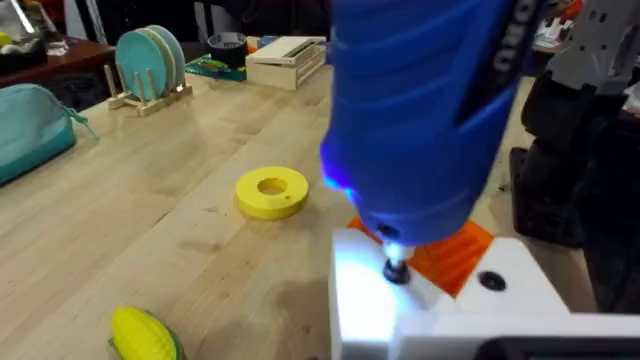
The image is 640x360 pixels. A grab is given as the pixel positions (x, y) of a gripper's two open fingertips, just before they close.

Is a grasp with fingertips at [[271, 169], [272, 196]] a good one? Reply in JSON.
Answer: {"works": true}

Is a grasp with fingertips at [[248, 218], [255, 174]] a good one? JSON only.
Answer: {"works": true}

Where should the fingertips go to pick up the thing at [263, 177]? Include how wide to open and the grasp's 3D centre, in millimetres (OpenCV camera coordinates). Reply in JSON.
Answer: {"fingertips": [[270, 193], [286, 225]], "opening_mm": 64, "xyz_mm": [-47, 30, 436]}

